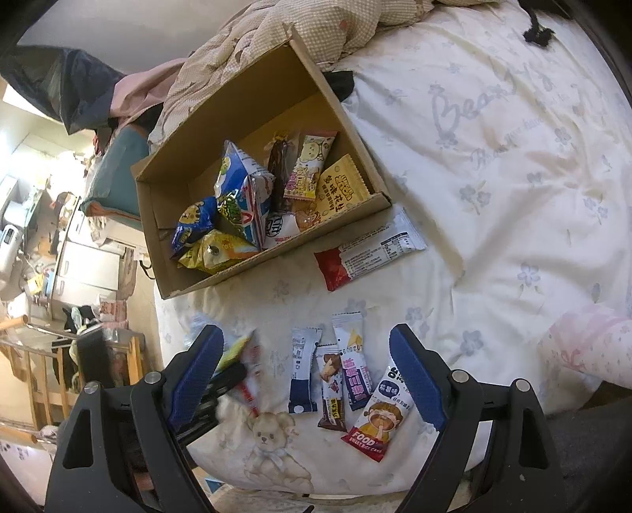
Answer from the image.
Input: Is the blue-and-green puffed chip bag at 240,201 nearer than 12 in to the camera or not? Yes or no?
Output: Yes
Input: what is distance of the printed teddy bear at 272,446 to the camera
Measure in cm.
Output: Around 22.3 cm.
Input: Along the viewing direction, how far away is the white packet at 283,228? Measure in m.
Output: That's 0.274 m.
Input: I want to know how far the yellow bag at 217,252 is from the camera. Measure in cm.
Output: I'd estimate 26.1 cm.
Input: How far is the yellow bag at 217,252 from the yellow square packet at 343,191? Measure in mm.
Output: ~152 mm
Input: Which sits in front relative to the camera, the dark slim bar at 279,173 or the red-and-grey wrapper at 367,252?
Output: The red-and-grey wrapper, it seems.
